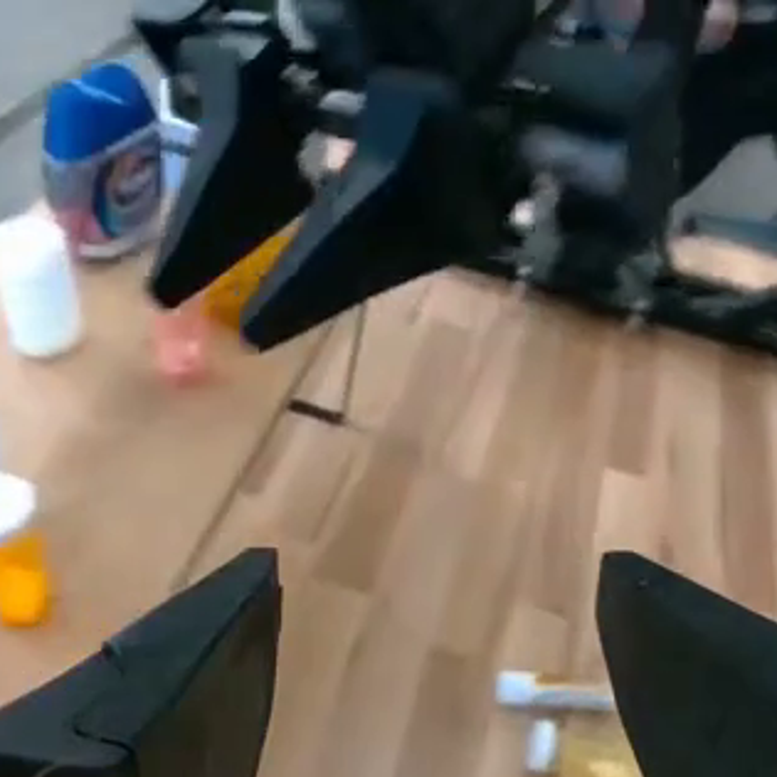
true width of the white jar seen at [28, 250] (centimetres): 3.3
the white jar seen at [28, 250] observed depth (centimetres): 35.6
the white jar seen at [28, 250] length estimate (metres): 0.065
